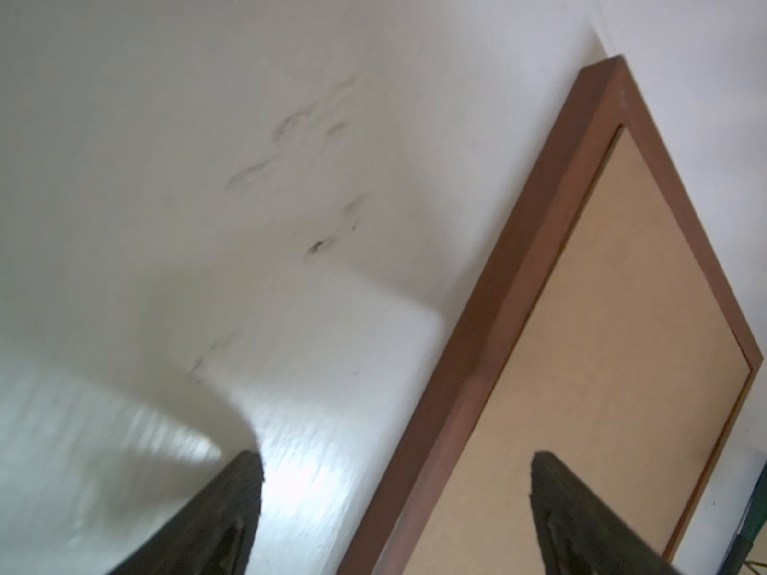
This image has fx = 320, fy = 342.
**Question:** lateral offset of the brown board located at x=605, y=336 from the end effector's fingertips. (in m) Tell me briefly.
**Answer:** About 0.099 meters to the right.

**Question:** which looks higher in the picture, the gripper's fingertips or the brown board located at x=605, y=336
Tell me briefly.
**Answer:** In the picture, the brown board located at x=605, y=336 appears higher than the gripper's fingertips.

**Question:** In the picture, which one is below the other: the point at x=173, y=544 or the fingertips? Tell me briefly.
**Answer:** In the picture, the point at x=173, y=544 is below the fingertips.

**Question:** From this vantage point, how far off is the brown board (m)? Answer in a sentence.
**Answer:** I'd say 0.150 meters.

